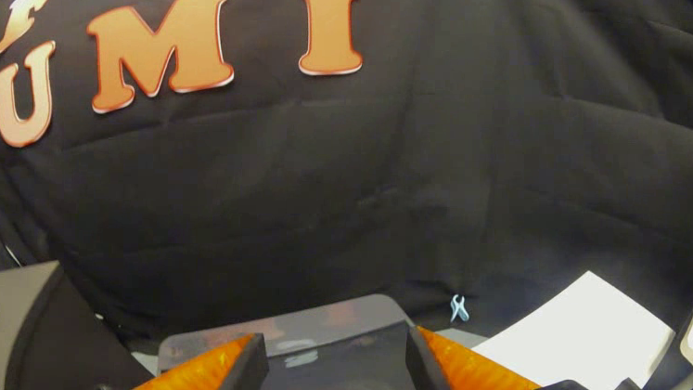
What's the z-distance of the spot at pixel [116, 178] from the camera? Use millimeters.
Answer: 660 mm
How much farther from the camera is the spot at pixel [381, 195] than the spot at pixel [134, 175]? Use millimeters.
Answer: 255 mm
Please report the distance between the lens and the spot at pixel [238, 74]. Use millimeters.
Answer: 670 mm
